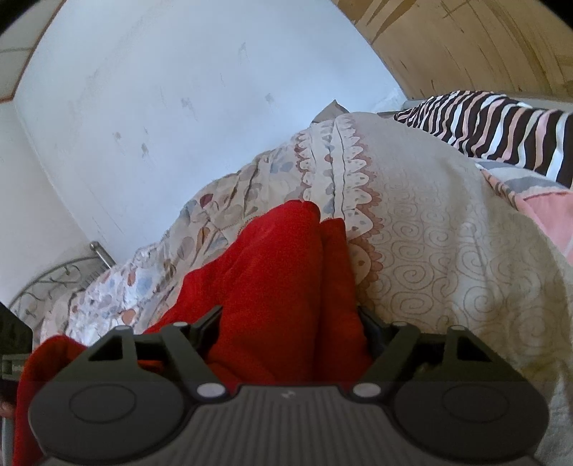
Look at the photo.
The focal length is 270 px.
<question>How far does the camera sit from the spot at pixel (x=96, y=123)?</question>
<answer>1.30 m</answer>
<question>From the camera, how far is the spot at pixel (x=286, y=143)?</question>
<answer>0.69 m</answer>
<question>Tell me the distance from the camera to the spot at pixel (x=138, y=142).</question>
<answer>1.37 m</answer>
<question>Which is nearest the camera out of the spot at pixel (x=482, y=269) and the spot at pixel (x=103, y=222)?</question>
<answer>The spot at pixel (x=482, y=269)</answer>
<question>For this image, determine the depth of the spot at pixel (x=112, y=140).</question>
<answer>1.36 m</answer>
